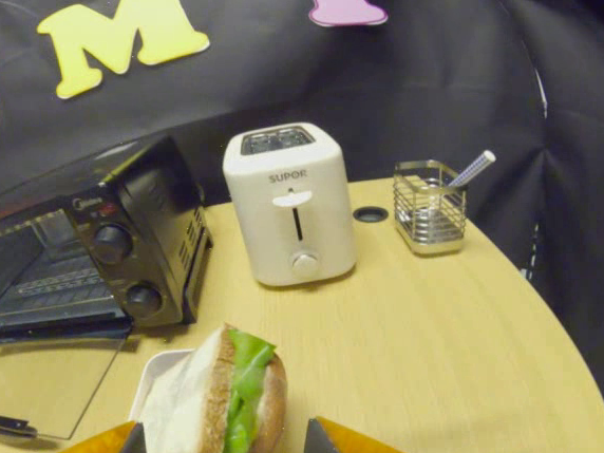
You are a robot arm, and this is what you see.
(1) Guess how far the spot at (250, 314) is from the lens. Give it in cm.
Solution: 33.8 cm
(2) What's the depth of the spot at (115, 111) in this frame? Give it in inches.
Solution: 22.8 in
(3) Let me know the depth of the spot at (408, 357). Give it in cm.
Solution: 26.2 cm
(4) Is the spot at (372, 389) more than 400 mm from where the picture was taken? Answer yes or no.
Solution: no
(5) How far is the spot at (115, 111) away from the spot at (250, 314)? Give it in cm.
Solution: 55.1 cm
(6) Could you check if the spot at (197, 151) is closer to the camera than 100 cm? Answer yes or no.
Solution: yes
